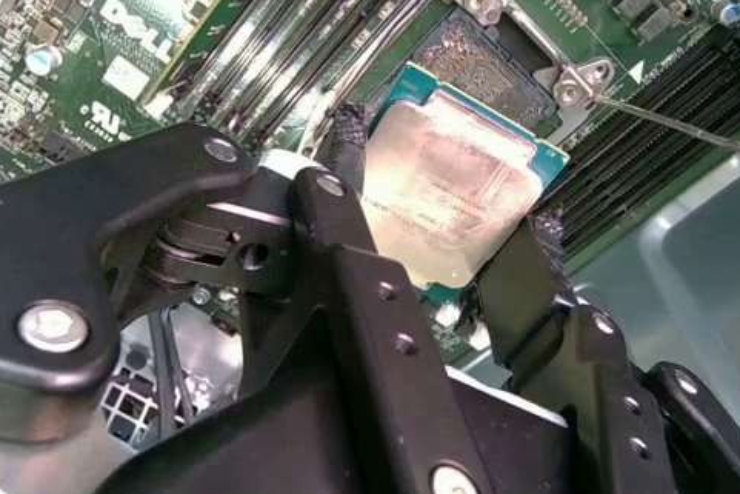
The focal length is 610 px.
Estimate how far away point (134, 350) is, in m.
0.304
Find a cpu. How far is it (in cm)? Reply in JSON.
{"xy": [460, 174], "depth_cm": 14.3}
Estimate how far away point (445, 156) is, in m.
0.141
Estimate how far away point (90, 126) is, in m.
0.227
